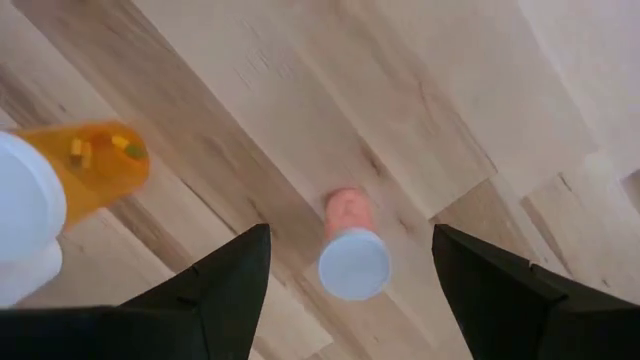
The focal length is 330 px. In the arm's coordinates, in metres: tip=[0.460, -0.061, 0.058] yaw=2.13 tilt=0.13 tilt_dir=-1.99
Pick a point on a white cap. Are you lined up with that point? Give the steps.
White cap: pixel (353, 264)
Spot straight below the gripper: (356, 232)
Error right in the picture ≈ 0.000 m
Error up in the picture ≈ -0.012 m
Picture right, in the arm's axes = (cos(yaw), sin(yaw)) = (cos(2.13), sin(2.13)) = (-0.531, 0.848)
Picture up, in the arm's axes = (-sin(yaw), cos(yaw)) = (-0.848, -0.531)
Move = error right × picture right + error up × picture up = 0.000 × (-0.531, 0.848) + (-0.012) × (-0.848, -0.531) = (0.010, 0.006) m
New position = tip + move = (0.460, -0.061) + (0.010, 0.006) = (0.470, -0.055) m
Distance to move = √(0.010² + 0.006²) = 0.012 m
Lined up (within 0.02 m)? 0.012 < 0.02, so yes
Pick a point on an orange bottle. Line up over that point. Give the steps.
Orange bottle: pixel (95, 164)
Spot straight below the gripper: (356, 232)
Error right in the picture ≈ -0.111 m
Error up in the picture ≈ 0.017 m
Picture right, in the arm's axes = (cos(yaw), sin(yaw)) = (cos(2.13), sin(2.13)) = (-0.531, 0.848)
Picture up, in the arm's axes = (-sin(yaw), cos(yaw)) = (-0.848, -0.531)
Move = error right × picture right + error up × picture up = -0.111 × (-0.531, 0.848) + 0.017 × (-0.848, -0.531) = (0.045, -0.103) m
New position = tip + move = (0.460, -0.061) + (0.045, -0.103) = (0.505, -0.164) m
Distance to move = √(0.045² + (-0.103)²) = 0.112 m
Lined up before moving (within 0.02 m)? 0.112 ≥ 0.02, so no
